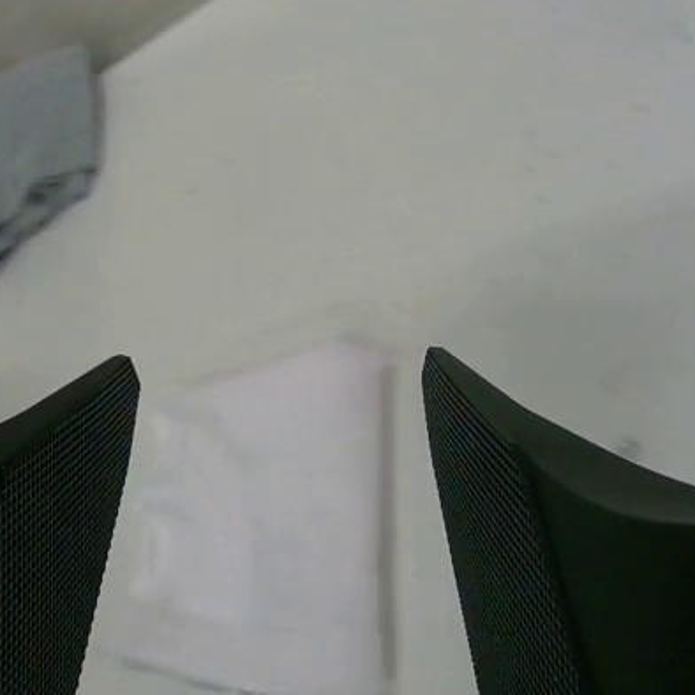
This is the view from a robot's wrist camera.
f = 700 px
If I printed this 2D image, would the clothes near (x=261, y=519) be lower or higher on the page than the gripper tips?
The clothes near (x=261, y=519) is lower in the 2D image.
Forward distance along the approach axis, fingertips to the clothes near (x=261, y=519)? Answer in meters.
Close to 0.053 meters.
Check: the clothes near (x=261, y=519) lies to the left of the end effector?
Yes
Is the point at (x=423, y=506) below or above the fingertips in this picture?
The point at (x=423, y=506) appears below the fingertips in the picture.
